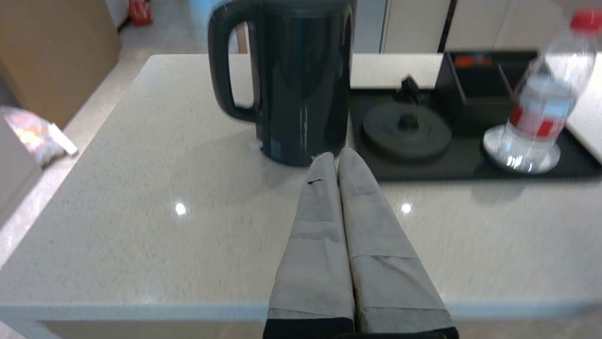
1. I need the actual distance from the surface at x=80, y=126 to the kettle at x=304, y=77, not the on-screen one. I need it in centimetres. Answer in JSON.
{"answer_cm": 210.8}
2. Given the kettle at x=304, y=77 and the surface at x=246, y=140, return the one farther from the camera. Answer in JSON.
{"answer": "surface at x=246, y=140"}
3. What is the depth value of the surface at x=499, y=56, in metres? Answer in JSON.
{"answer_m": 0.592}
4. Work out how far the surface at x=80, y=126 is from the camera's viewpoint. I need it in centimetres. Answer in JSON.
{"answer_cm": 208.0}
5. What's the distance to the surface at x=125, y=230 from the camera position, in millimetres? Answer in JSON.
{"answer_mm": 437}
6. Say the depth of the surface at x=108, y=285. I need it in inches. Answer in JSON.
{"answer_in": 15.0}
